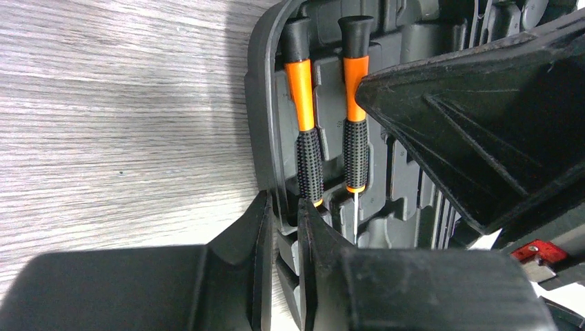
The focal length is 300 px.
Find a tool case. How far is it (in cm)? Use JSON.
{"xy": [423, 29], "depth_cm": 17.9}
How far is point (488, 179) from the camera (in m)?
0.11
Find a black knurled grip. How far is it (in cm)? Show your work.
Pixel: (310, 162)
Opposite edges: (297, 166), (322, 165)
Span in the image = sqrt((322 - 297)**2 + (166 - 165)**2) = 25 px
Actual span ~ 1.3 cm
Depth = focal length * actual span / span in the image = 300 * 1.3 / 25 = 15.6 cm
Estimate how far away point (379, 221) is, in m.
0.22
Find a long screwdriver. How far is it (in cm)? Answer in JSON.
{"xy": [295, 32], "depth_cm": 11.8}
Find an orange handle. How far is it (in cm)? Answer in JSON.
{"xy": [354, 65], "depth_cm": 13.7}
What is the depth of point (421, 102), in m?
0.11
